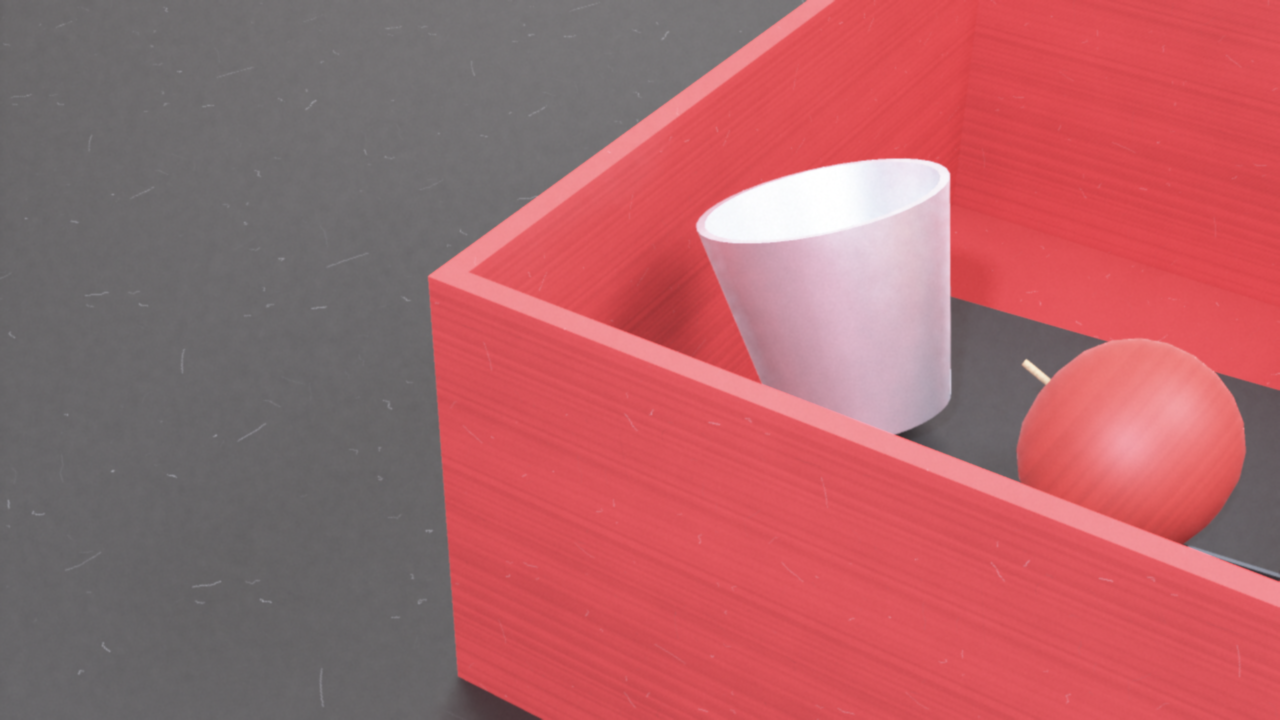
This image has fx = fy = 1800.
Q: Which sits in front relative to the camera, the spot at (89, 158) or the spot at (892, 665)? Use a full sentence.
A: Between the spot at (89, 158) and the spot at (892, 665), the one closer to the camera is the spot at (892, 665).
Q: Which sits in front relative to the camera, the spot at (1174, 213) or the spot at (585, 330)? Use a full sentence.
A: Between the spot at (1174, 213) and the spot at (585, 330), the one closer to the camera is the spot at (585, 330).
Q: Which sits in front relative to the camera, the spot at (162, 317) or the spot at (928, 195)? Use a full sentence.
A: Between the spot at (162, 317) and the spot at (928, 195), the one closer to the camera is the spot at (928, 195).
